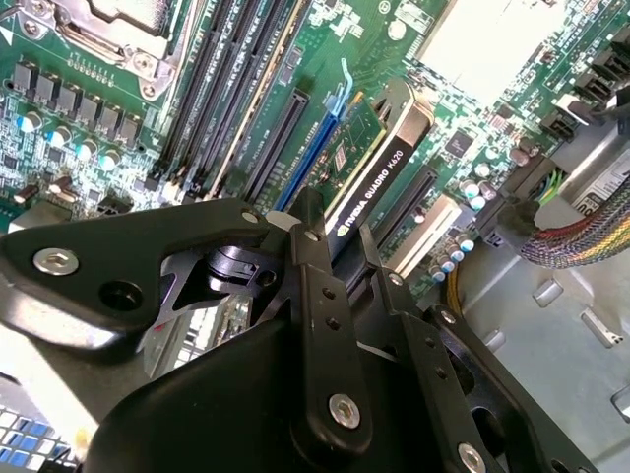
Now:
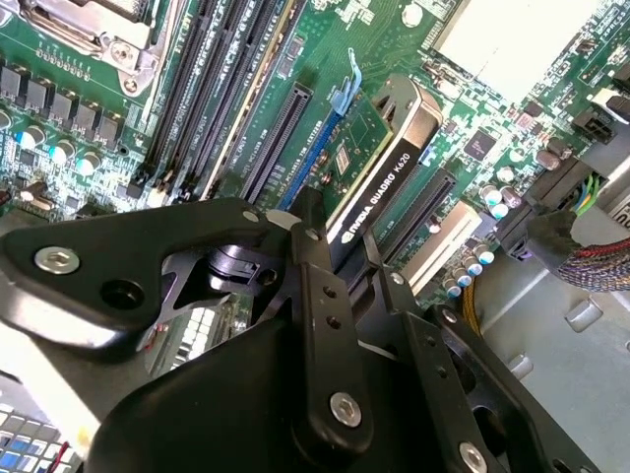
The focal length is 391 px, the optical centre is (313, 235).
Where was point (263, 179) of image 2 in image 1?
[265, 175]
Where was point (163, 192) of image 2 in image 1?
[177, 186]
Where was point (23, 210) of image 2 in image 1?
[49, 202]
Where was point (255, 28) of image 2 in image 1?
[259, 40]
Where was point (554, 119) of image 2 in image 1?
[524, 121]
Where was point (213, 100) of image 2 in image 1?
[221, 103]
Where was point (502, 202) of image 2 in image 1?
[480, 195]
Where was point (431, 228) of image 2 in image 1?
[416, 218]
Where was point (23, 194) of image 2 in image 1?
[51, 187]
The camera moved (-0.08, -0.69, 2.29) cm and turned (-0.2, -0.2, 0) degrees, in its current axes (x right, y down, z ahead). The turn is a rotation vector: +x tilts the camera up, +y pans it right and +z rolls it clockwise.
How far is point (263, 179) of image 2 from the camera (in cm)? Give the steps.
Match in image 1: (265, 175)
Lens distortion: small
Without the rotation = (265, 175) rotated by (0.2, 0.2, 0) degrees = (266, 174)
Shift in y = 174 - 179 = -5 px, too small to triangulate
Estimated depth ~ 19.1 cm
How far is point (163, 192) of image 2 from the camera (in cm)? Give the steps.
Match in image 1: (177, 186)
Lens distortion: small
Without the rotation = (177, 186) rotated by (0.2, 0.2, 0) degrees = (178, 185)
Shift in x = 178 - 163 = 15 px
Pixels from centre = 178 - 313 = -135 px
Depth = (focal length * move right - pixels from centre * move ahead) / shift = (391 * (-0.08) - (-135) * 2.29) / 15 = (-31.28 - (-309.15)) / 15 = 277.87 / 15 = 18.5 cm
